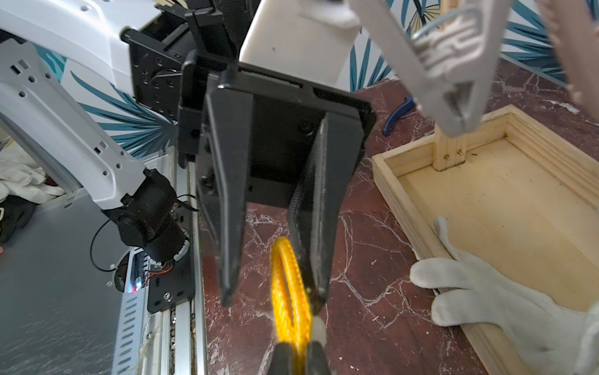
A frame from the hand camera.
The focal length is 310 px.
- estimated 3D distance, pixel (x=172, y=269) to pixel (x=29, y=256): 0.347 m
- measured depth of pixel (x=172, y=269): 0.498 m
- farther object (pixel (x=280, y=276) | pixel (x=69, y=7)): Pixel (x=69, y=7)
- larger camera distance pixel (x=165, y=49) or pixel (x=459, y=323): Pixel (x=459, y=323)
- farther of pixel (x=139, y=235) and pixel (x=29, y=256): Pixel (x=29, y=256)
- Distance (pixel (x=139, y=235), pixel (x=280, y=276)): 0.391 m
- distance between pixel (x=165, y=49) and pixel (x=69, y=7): 0.081 m
